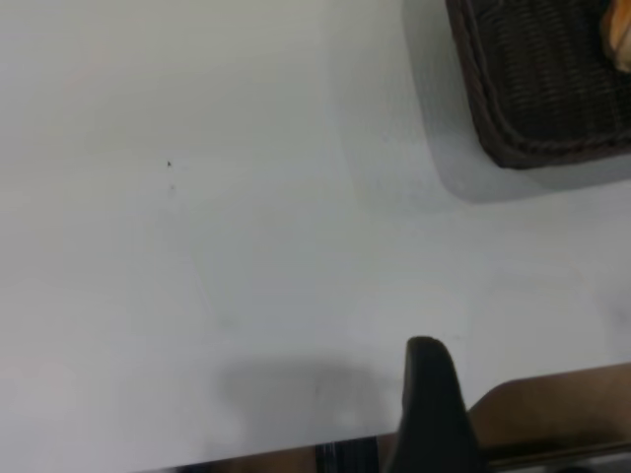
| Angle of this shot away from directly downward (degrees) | 10° |
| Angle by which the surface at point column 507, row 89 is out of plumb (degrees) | 88° |
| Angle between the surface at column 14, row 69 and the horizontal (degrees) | 0° |
